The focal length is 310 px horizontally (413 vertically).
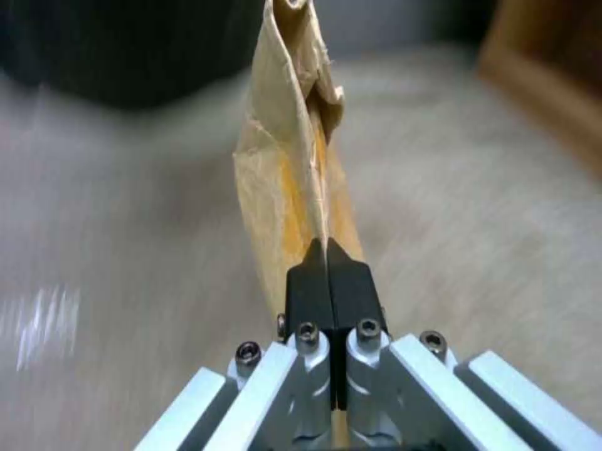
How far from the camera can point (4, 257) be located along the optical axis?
0.330 meters

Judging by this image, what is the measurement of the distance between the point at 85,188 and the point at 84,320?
0.168 m

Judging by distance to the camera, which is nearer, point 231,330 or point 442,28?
point 231,330

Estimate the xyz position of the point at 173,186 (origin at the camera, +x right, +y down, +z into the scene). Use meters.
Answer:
(-0.182, -0.038, 0.437)

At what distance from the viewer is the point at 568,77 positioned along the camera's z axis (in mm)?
850

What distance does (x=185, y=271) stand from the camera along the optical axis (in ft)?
1.168

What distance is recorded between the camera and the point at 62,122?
1.597 ft

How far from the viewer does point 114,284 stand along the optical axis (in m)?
0.332

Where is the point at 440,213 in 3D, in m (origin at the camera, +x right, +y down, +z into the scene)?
(0.223, -0.011, 0.494)

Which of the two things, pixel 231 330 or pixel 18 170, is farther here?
pixel 18 170

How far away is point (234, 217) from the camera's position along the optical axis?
0.421 m

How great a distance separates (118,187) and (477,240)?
524 millimetres

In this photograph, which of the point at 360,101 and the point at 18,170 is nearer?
the point at 18,170

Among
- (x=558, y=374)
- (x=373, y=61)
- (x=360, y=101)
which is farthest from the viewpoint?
(x=373, y=61)

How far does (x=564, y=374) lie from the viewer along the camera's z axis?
1.152 ft

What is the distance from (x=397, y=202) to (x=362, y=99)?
10.78 inches

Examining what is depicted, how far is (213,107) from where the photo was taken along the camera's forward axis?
0.583m

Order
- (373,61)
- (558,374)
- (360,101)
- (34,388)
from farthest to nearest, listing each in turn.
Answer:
(373,61) → (360,101) → (558,374) → (34,388)

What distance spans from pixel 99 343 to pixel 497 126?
823 mm

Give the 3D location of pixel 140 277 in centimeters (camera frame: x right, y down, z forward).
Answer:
(-17.9, 4.6, 34.2)

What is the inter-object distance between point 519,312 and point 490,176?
0.826ft

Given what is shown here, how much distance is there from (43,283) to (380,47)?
0.839 m

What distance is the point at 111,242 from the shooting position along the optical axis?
36.5 cm
